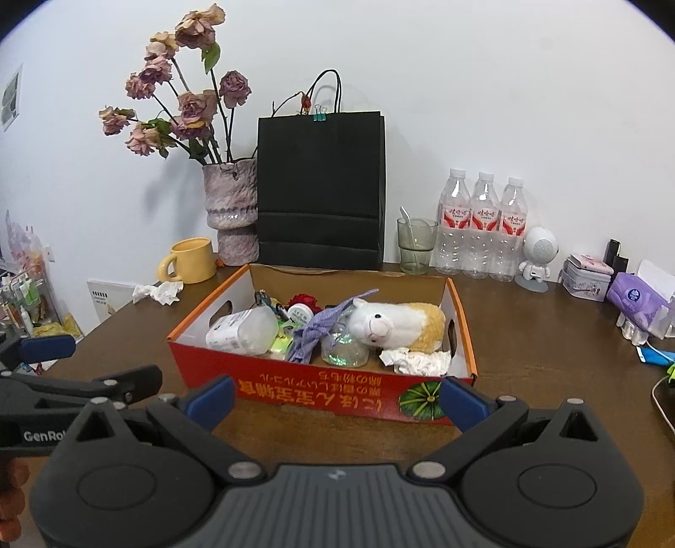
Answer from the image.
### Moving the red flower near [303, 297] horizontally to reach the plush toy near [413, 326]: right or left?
Right.

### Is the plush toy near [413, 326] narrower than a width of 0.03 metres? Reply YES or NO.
NO.

